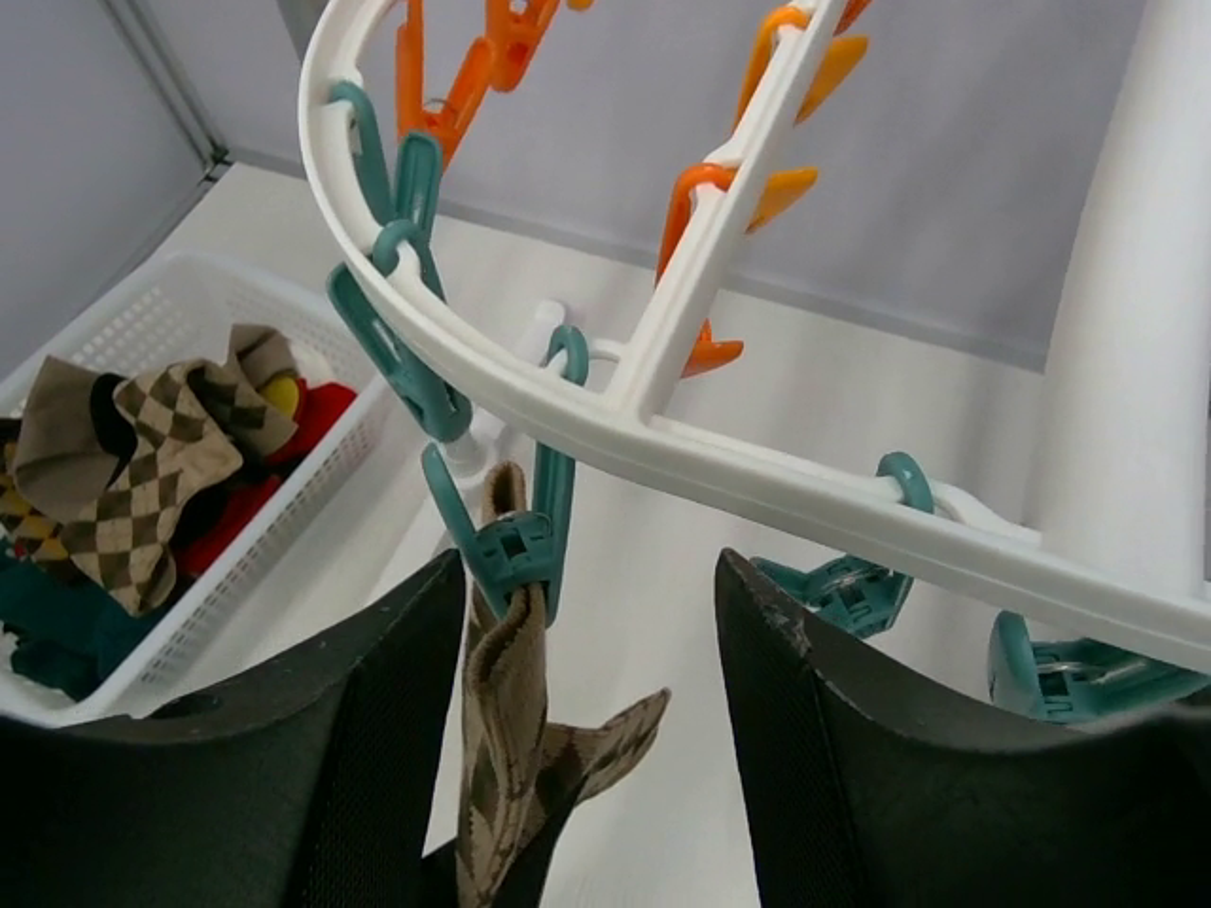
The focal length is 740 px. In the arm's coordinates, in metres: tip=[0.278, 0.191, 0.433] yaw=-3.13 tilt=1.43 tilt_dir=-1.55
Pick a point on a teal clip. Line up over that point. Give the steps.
Teal clip: pixel (494, 553)
Going straight down, the gripper lands at: (613, 812)
Error right in the picture ≈ -0.019 m
Error up in the picture ≈ 0.003 m
Picture right, in the arm's axes = (cos(yaw), sin(yaw)) = (cos(-3.13), sin(-3.13)) = (-1.000, -0.012)
Picture up, in the arm's axes = (-sin(yaw), cos(yaw)) = (0.012, -1.000)
Move = error right × picture right + error up × picture up = -0.019 × (-1.000, -0.012) + 0.003 × (0.012, -1.000) = (0.019, -0.003) m
Goal = tip + move = (0.278, 0.191) + (0.019, -0.003) = (0.297, 0.188) m
Distance to move = √(0.019² + (-0.003)²) = 0.019 m
Lined up already (within 0.02 m)? 0.019 < 0.02, so yes
